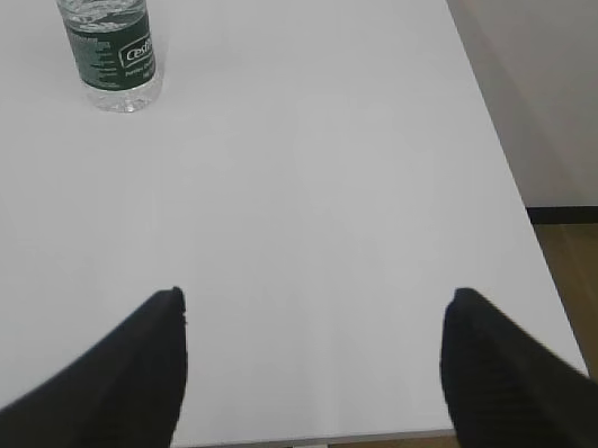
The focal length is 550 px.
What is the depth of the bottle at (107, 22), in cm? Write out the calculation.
Actual span ≈ 6.0 cm
Opposite edges: (66, 34), (149, 12)
Apparent span = √((149 - 66)² + (34 - 12)²) = 86 px
Distance = focal length × actual span / apparent span = 550 × 6.0 / 86 = 38.4 cm
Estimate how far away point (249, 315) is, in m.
0.357
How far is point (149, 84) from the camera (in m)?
0.445
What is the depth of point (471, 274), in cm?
39.1
